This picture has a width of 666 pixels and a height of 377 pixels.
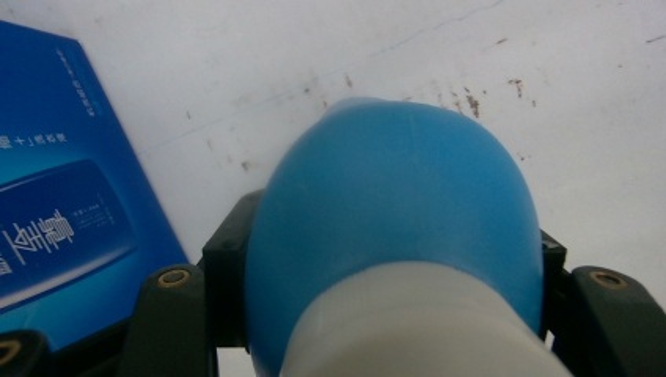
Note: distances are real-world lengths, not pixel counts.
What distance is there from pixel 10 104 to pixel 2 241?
0.08 m

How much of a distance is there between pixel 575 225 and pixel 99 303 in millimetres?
342

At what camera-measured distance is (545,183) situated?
26.6cm

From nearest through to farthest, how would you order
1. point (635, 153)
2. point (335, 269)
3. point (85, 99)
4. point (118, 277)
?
point (335, 269)
point (118, 277)
point (85, 99)
point (635, 153)

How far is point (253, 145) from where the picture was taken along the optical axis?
0.27m

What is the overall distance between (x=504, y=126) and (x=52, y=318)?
305 mm

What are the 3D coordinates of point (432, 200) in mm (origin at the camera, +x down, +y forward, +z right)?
(2, 70, 20)

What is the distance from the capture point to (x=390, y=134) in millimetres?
77

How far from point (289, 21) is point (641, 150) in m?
0.28

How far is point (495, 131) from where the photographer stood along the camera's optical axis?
0.847 ft

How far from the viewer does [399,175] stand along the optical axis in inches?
2.83

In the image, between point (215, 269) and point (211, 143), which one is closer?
point (215, 269)

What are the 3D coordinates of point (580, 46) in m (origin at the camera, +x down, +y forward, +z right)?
(-0.102, 0.242, 0.177)

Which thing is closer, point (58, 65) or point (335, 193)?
point (335, 193)

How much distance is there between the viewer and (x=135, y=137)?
0.883 ft

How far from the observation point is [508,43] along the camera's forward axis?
243 mm

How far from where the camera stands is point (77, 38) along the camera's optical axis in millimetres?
254

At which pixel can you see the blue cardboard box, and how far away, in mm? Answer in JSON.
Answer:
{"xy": [63, 204], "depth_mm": 194}

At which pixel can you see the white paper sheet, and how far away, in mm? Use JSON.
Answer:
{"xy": [550, 118], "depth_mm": 254}
